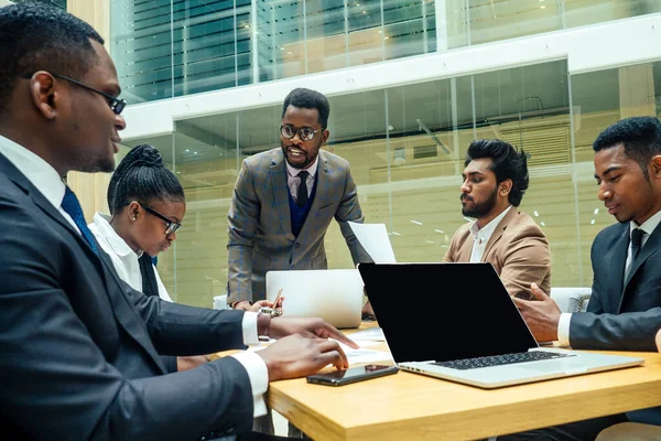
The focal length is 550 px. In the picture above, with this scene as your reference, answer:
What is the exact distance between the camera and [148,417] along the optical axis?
30.2 inches

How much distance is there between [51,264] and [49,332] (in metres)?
0.11

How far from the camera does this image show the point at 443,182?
627 cm

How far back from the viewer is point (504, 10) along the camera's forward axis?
630cm

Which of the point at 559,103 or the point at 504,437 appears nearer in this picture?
the point at 504,437

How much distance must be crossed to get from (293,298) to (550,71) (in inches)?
204

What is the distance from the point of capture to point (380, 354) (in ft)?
4.44

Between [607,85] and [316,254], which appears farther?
[607,85]

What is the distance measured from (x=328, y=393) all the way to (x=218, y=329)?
584 mm

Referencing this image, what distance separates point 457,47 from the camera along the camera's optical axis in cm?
641

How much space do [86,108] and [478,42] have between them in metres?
6.03

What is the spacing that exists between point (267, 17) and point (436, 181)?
3.44 metres

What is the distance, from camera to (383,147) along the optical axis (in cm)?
660

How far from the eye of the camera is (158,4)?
8375mm

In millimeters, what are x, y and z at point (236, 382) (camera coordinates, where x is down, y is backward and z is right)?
(253, -865, -148)

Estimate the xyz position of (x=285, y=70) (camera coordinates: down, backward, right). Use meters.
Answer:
(-1.98, -7.29, -0.59)

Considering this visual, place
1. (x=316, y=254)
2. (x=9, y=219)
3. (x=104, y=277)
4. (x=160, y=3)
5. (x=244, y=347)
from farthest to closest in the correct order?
(x=160, y=3), (x=316, y=254), (x=244, y=347), (x=104, y=277), (x=9, y=219)

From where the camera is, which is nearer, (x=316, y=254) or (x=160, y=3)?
(x=316, y=254)

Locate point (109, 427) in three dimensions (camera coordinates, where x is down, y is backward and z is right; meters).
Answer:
(0.28, -0.74, -0.30)

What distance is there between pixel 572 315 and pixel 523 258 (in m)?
0.69

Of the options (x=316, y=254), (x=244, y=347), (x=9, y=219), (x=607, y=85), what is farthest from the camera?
(x=607, y=85)

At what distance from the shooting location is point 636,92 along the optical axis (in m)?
5.55

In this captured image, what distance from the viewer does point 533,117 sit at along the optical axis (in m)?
5.99
